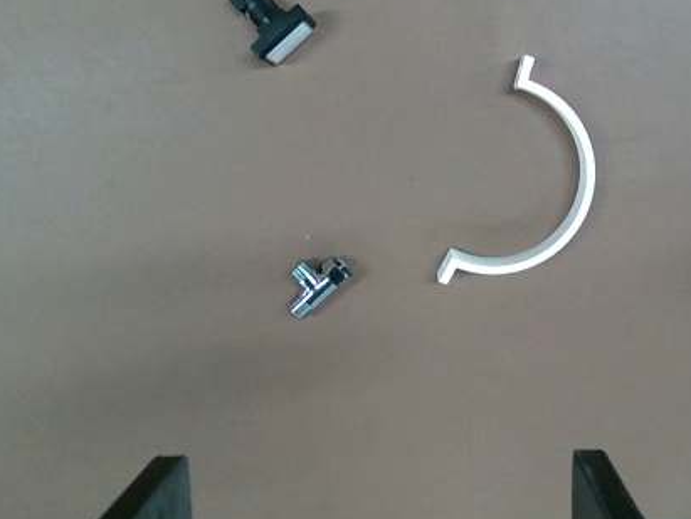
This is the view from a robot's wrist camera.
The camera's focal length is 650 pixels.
[INFO] the surface at (464, 311) to the surface at (374, 0) straight line: 26.6 centimeters
[INFO] the surface at (464, 311) depth estimate: 55.2 centimeters
[INFO] the surface at (273, 289) distance from lens: 56.6 centimeters
[INFO] depth to the surface at (345, 501): 60.3 centimeters
